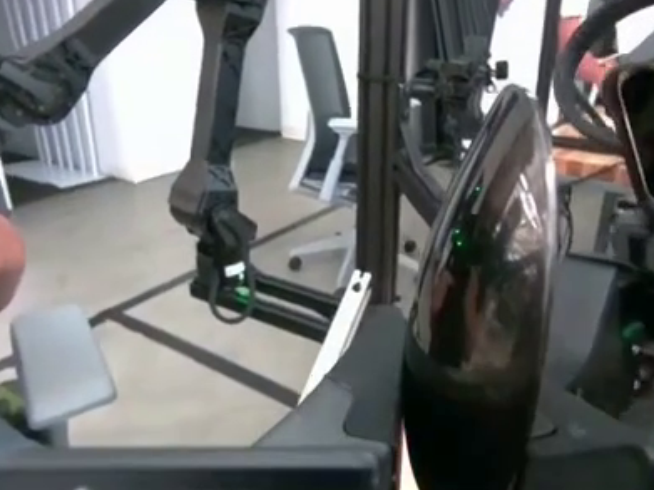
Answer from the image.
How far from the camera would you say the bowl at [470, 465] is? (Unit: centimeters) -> It's 7.0 centimeters away.
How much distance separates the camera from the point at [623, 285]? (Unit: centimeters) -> 13.5 centimeters, roughly.
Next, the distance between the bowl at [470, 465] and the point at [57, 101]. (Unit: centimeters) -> Roughly 53.6 centimeters.
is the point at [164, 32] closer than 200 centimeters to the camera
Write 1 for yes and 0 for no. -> 0
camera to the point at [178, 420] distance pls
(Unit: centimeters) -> 179.4 centimeters from the camera.
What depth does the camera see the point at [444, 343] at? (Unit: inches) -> Approximately 2.9 inches.
